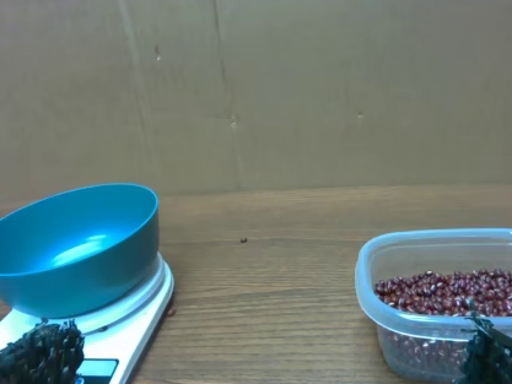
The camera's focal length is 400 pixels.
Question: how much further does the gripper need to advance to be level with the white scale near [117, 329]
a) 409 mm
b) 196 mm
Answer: b

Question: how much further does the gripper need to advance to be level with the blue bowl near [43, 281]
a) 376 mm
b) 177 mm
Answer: b

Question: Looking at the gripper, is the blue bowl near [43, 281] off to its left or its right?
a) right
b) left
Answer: b

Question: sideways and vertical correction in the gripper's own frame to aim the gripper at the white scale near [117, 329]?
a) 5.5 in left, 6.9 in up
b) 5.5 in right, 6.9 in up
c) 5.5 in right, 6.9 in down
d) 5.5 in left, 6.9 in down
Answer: d

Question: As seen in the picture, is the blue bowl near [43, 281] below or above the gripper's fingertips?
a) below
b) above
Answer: b

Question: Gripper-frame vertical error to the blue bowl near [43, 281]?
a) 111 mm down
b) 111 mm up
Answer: a

